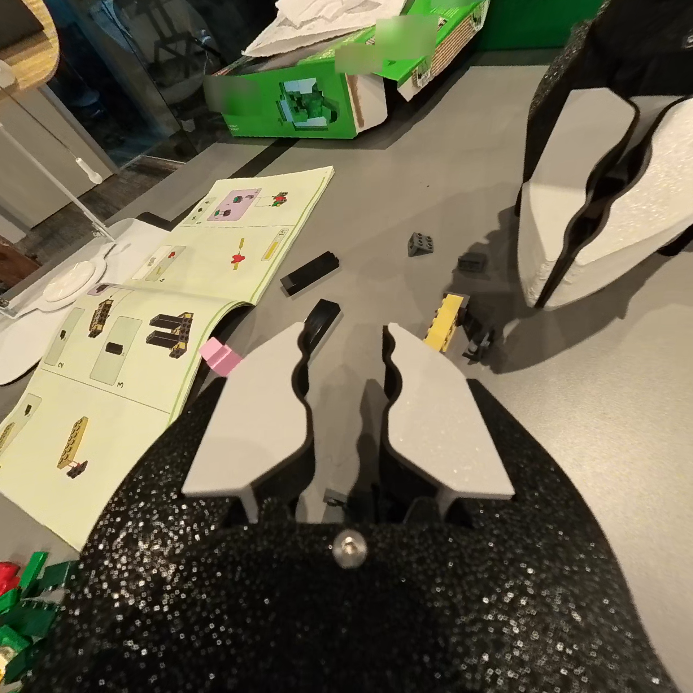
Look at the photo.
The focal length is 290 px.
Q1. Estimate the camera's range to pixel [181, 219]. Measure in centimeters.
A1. 37.6 centimetres.

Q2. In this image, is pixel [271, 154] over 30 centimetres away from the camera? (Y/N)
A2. Y.

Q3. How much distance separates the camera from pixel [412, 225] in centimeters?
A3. 25.0 centimetres.

